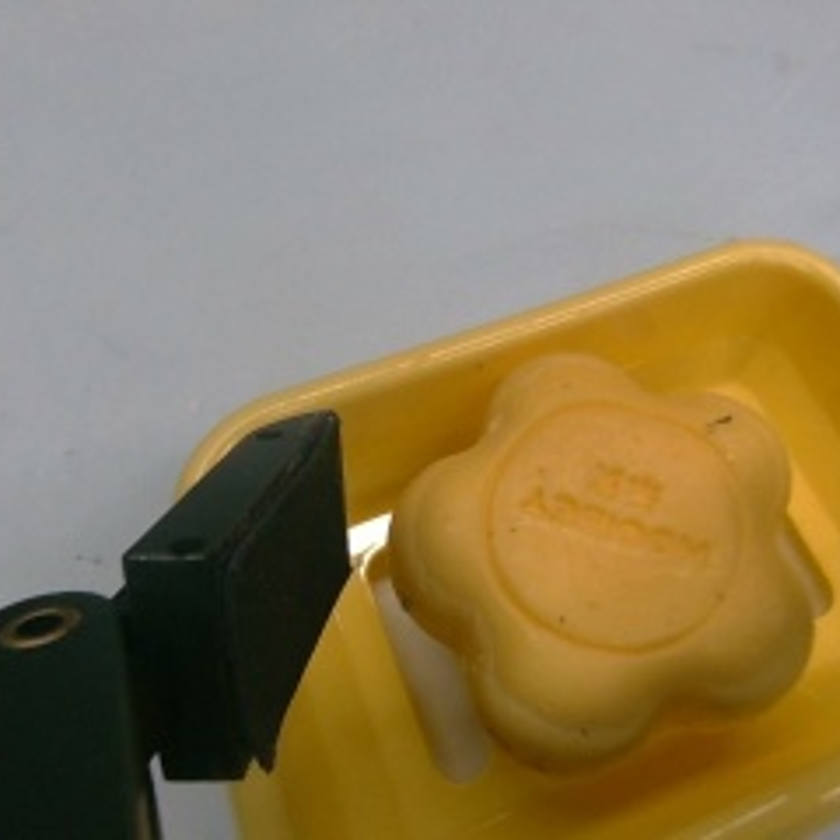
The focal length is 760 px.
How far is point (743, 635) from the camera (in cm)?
10.3
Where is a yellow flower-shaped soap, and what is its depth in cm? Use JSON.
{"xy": [600, 568], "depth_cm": 10.5}
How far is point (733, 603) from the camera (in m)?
0.104
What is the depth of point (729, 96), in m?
0.219
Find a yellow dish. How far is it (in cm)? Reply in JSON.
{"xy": [743, 323], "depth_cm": 15.4}
